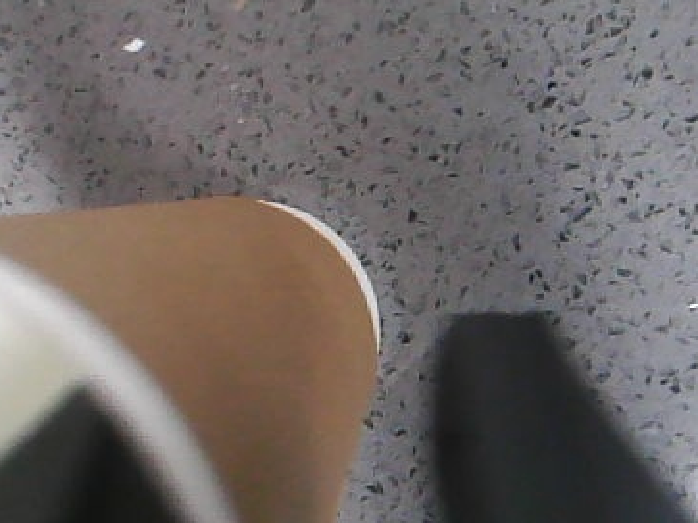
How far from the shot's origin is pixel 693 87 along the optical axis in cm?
19.1

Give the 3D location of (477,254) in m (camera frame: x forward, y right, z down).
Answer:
(0.207, 0.028, -0.002)

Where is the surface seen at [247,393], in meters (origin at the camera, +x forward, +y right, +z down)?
(0.102, -0.011, 0.014)

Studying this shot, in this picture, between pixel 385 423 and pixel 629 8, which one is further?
pixel 385 423

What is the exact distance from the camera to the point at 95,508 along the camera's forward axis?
0.239ft

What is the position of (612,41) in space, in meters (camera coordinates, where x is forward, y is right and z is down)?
(0.193, 0.054, -0.045)

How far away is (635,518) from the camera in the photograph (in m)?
0.072

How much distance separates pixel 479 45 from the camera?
7.88 inches

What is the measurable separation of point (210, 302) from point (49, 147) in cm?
13.8

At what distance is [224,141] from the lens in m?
0.220

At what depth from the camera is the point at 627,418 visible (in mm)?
204

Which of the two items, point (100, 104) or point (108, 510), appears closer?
point (108, 510)

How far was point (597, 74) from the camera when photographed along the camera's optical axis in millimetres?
195

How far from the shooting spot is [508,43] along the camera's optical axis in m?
0.199

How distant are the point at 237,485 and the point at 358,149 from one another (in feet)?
0.432

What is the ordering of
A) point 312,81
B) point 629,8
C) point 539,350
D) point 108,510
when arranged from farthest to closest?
point 312,81
point 629,8
point 539,350
point 108,510

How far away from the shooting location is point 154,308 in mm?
98

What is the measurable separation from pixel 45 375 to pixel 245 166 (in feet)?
0.264

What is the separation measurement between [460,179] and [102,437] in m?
0.139

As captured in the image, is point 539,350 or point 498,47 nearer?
point 539,350

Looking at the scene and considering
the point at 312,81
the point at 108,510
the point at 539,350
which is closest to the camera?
the point at 108,510

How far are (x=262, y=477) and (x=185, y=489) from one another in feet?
0.062

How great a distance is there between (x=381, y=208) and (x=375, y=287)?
0.058 ft
